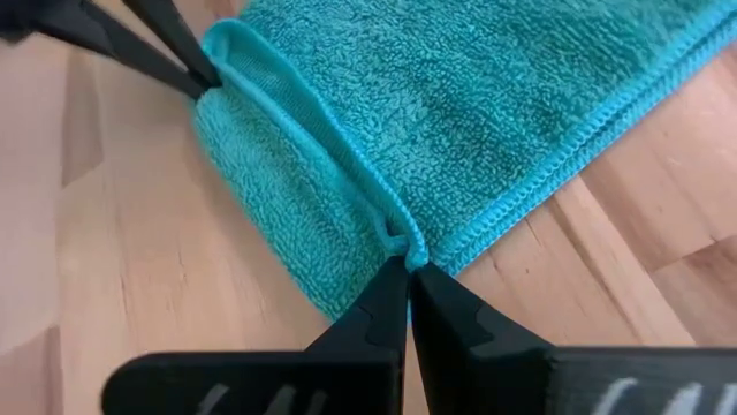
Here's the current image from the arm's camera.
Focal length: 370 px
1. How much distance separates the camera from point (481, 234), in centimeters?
Roughly 11.5 cm.
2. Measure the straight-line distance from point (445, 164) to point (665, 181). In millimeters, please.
Roughly 62 mm.
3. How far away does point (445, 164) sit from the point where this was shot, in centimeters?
Roughly 12.6 cm.
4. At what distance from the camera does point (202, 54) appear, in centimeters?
Roughly 15.6 cm.
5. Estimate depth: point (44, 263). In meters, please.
Roughly 0.191 m.
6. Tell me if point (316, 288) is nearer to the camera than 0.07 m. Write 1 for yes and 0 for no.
0
